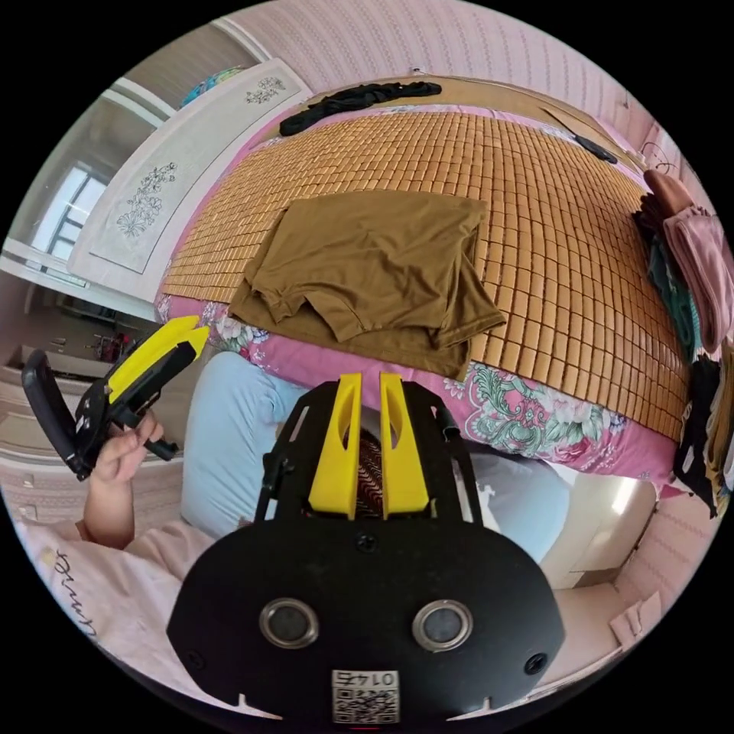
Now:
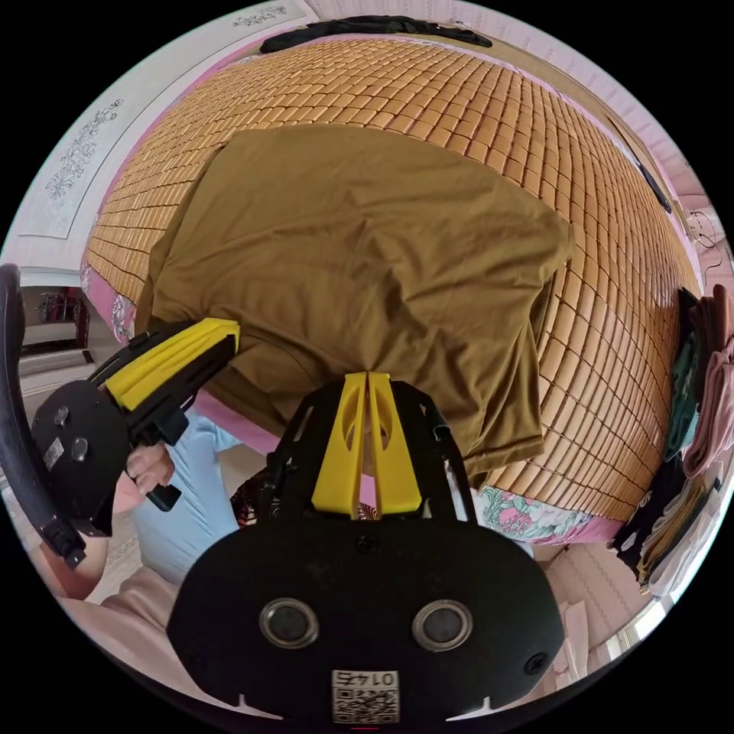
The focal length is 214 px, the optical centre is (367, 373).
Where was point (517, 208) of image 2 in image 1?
[443, 207]
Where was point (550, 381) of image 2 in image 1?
[496, 284]
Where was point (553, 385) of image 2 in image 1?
[500, 286]
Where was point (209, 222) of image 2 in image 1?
[286, 247]
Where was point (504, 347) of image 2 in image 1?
[446, 265]
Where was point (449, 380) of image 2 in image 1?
[420, 288]
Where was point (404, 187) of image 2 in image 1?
[383, 215]
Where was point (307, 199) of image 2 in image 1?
[339, 230]
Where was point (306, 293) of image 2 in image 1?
[343, 269]
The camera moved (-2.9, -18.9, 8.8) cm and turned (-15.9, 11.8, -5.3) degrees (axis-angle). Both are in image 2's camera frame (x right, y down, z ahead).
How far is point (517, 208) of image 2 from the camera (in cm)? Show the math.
Same point in image 1: (443, 207)
Lens distortion: too large to triangulate
Estimated depth ≈ 12.6 cm
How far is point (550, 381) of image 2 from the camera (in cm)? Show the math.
Same point in image 1: (496, 284)
Lens distortion: too large to triangulate
Estimated depth ≈ 15.9 cm
